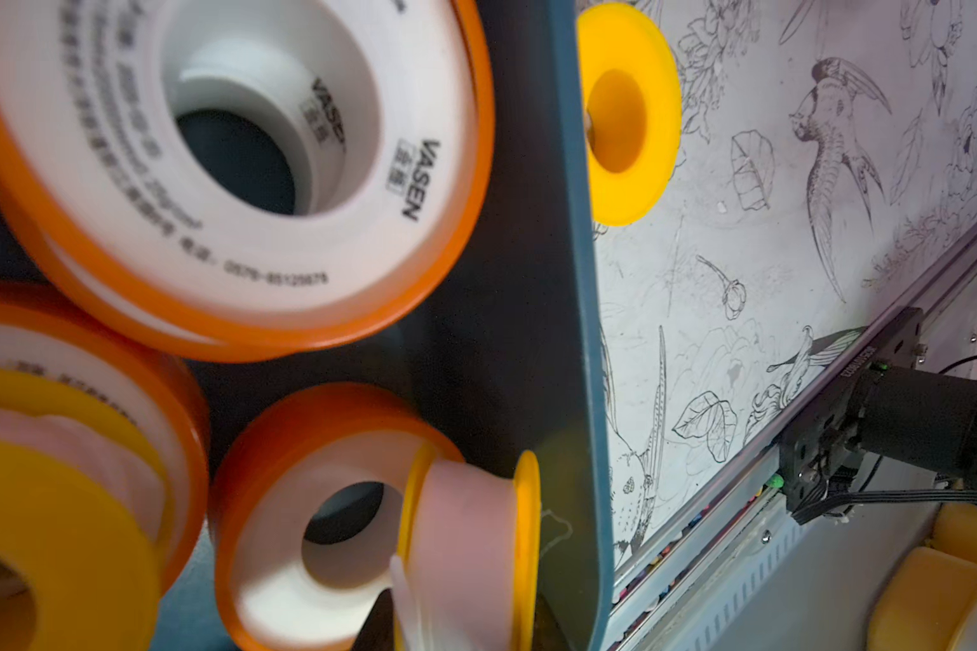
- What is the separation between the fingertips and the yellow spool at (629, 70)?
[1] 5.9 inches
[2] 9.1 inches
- [1] 5.9 inches
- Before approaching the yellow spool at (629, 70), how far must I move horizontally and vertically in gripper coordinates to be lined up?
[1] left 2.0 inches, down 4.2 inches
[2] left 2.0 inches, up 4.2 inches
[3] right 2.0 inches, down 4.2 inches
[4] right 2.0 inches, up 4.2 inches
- [4] right 2.0 inches, up 4.2 inches
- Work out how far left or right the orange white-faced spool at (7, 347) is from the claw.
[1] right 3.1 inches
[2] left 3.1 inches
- [2] left 3.1 inches
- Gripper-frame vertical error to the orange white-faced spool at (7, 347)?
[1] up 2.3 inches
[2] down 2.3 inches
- [1] up 2.3 inches
